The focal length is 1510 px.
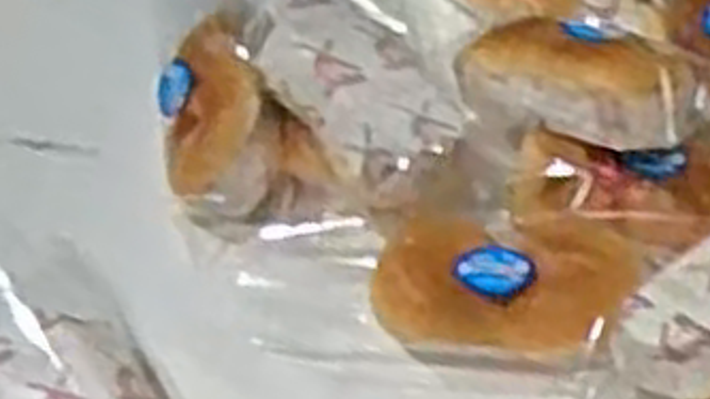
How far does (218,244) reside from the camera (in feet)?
2.736

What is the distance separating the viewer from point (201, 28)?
0.861 metres

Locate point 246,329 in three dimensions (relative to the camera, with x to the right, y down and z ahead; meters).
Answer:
(-0.057, 0.068, 0.791)

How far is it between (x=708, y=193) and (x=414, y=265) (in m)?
0.155

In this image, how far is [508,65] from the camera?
2.640 ft

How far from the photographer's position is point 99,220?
836 millimetres

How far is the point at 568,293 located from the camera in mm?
748

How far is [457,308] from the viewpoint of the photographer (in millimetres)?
756

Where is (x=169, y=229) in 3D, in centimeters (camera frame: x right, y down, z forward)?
(-10.1, 1.7, 83.6)

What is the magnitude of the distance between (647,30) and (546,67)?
7.5 centimetres

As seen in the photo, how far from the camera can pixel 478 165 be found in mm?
817

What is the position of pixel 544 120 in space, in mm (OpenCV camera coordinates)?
(99, -41, 786)

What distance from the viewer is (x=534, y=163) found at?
80.6 cm

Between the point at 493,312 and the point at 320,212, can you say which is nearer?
the point at 493,312

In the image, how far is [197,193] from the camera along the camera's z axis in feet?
2.661

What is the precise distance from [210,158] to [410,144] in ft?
0.370

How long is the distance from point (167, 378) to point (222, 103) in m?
0.152

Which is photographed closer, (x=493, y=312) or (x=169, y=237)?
(x=493, y=312)

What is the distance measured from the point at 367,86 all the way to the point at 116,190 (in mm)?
167
